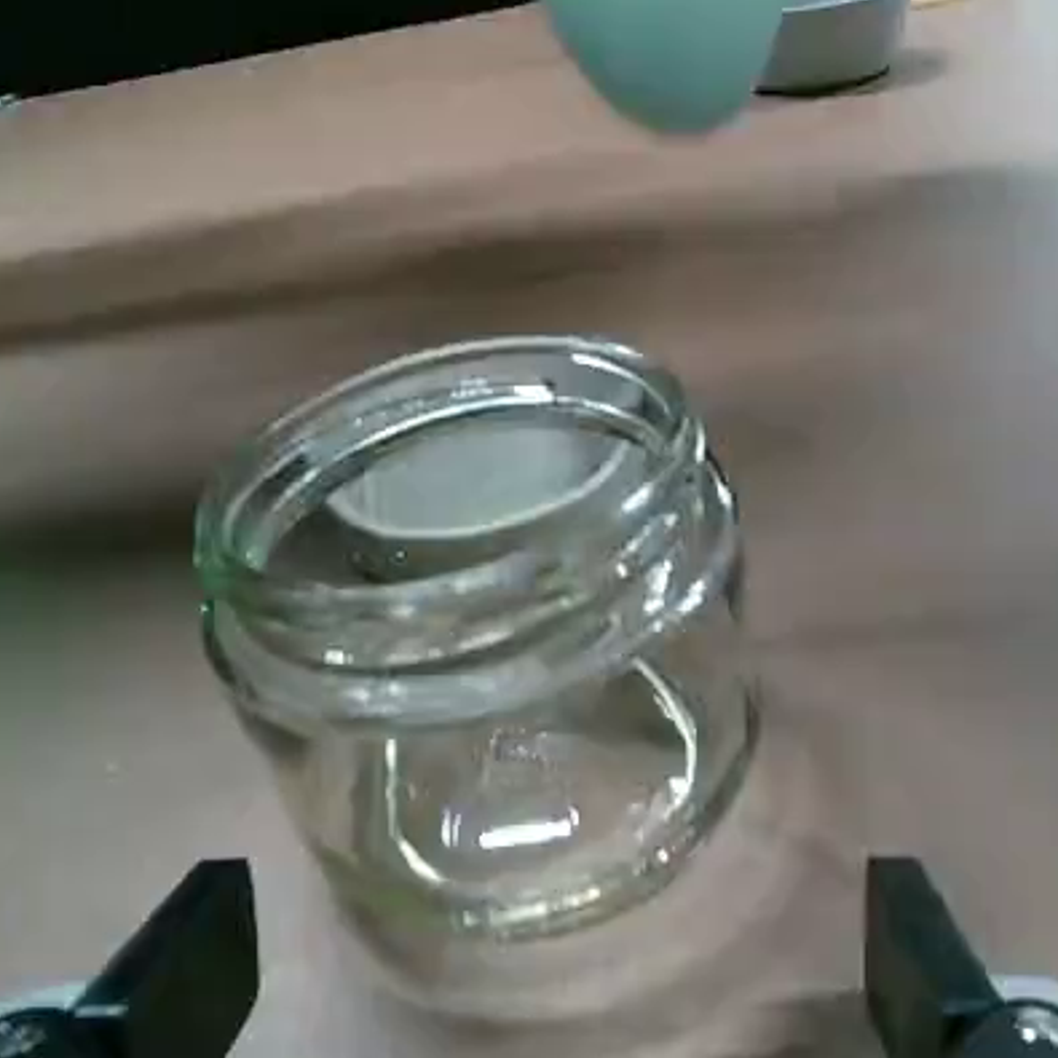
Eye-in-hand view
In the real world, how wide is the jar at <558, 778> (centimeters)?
8.0
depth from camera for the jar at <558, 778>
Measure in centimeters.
16.5
